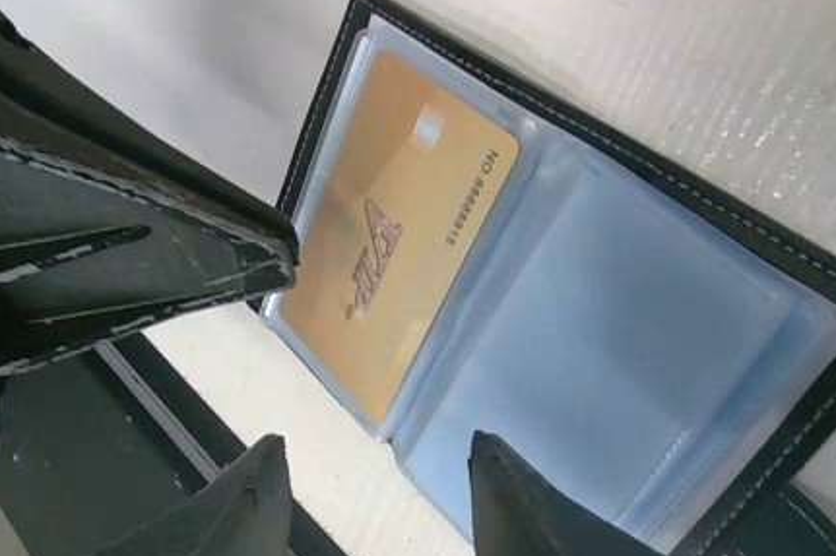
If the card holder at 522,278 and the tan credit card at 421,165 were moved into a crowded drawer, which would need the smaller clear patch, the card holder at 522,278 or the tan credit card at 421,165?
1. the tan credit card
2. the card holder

1

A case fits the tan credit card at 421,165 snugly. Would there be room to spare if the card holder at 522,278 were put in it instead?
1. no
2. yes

1

